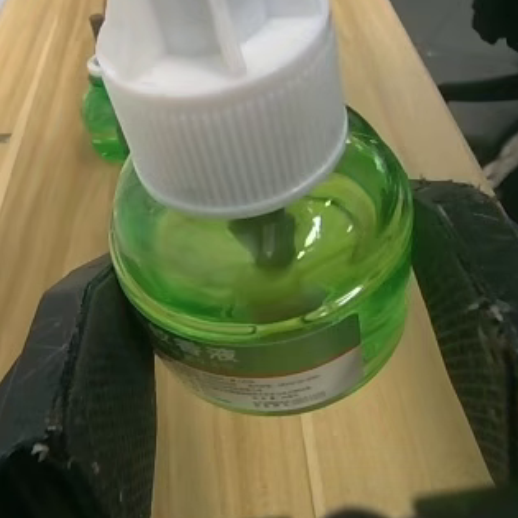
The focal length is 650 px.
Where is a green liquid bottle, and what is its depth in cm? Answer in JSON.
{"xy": [277, 309], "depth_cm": 7.7}
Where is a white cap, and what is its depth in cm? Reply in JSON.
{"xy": [217, 43], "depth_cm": 6.5}
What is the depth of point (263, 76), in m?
0.063
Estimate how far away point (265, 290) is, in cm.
7.6
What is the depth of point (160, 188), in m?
0.074
